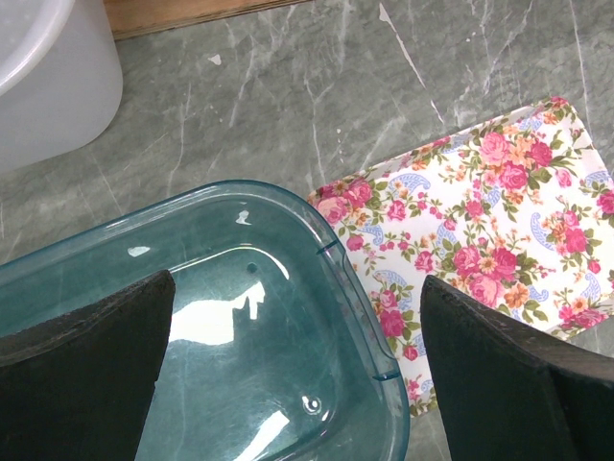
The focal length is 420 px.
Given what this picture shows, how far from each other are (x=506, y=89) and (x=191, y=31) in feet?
1.056

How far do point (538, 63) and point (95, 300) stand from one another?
0.493m

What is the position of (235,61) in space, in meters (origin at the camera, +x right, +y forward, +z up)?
(-0.069, 0.401, 0.163)

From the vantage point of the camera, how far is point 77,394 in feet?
0.288

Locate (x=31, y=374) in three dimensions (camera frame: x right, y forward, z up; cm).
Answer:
(-4.9, 7.3, -2.5)

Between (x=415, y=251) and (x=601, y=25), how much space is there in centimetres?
33.5

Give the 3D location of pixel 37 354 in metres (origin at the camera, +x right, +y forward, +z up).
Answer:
(-0.049, 0.076, -0.023)

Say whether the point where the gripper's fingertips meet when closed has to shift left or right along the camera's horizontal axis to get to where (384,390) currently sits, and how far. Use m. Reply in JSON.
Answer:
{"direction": "right", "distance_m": 0.057}

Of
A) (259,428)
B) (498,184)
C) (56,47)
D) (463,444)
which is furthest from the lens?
(498,184)

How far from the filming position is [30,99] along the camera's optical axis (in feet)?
0.836

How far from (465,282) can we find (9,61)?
0.373 m

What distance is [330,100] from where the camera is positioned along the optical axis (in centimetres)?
40.4

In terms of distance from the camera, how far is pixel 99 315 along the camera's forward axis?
0.100 metres

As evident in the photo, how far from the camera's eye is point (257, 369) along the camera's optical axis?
35.7 cm

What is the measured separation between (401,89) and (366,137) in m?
0.063

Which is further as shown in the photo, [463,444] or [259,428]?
[259,428]

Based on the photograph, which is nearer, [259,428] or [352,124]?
[259,428]

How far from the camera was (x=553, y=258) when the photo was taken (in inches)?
15.48

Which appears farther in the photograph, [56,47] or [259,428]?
[259,428]

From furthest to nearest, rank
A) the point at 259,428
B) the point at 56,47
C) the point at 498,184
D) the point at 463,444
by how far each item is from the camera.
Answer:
the point at 498,184
the point at 259,428
the point at 56,47
the point at 463,444

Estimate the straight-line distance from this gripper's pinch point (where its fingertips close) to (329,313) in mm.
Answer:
212

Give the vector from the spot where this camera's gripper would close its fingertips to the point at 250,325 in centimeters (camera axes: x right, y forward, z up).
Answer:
(-4.5, 21.3, -6.4)

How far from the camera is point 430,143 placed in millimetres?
387

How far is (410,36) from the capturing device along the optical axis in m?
0.422

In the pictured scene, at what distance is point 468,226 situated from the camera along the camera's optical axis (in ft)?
1.280

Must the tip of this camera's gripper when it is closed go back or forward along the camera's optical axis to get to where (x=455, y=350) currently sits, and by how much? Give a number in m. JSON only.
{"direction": "back", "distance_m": 0.040}

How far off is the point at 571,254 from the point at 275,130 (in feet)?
1.018
